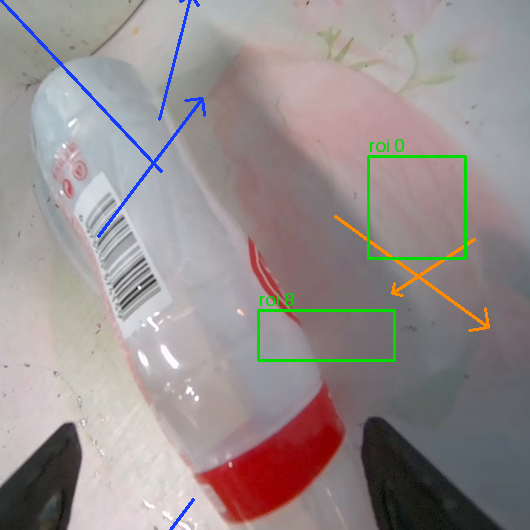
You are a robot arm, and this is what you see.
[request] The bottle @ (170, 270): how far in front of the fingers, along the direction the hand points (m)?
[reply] 0.019 m.
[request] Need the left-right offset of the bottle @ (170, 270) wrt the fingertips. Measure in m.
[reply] 0.012 m to the left.
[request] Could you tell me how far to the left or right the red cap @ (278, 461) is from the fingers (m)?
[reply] 0.016 m to the right.
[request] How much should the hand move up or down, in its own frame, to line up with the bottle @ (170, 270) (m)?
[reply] 0.040 m up.
